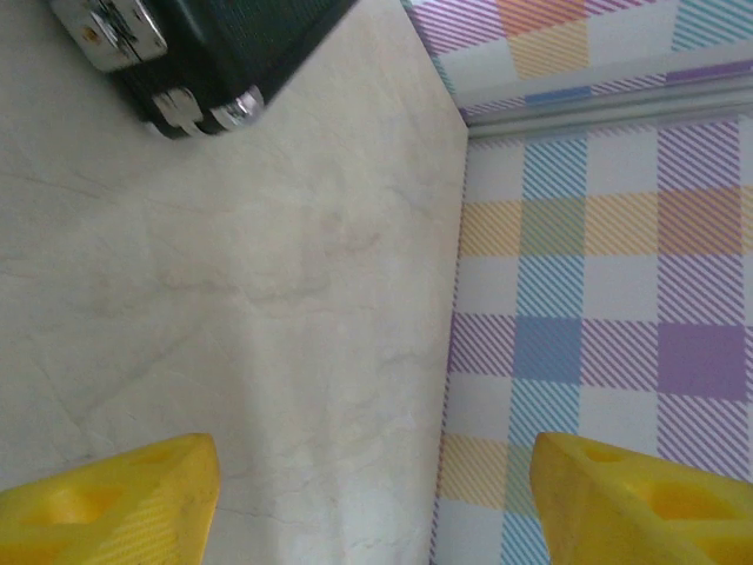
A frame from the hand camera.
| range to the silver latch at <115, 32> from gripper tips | 17.3 centimeters |
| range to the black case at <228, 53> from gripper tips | 15.7 centimeters |
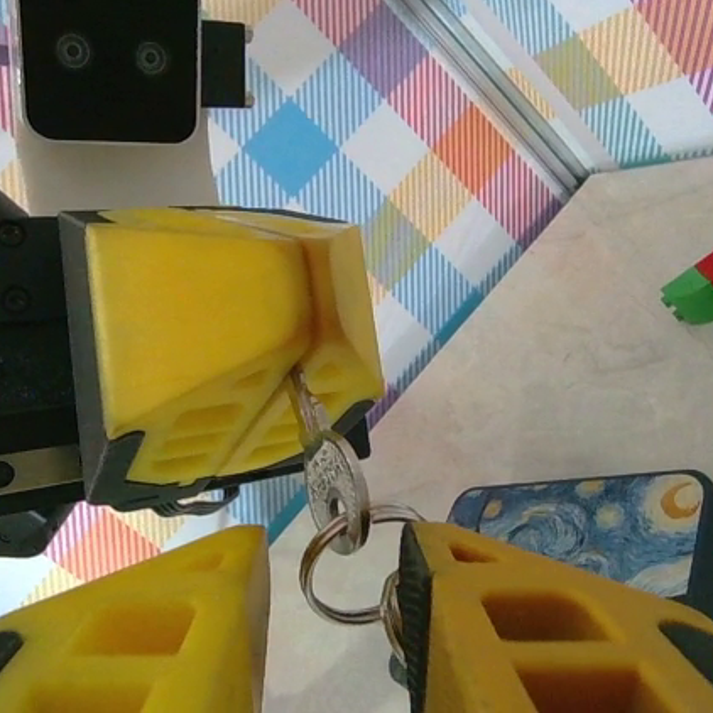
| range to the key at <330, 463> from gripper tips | 1.4 centimeters |
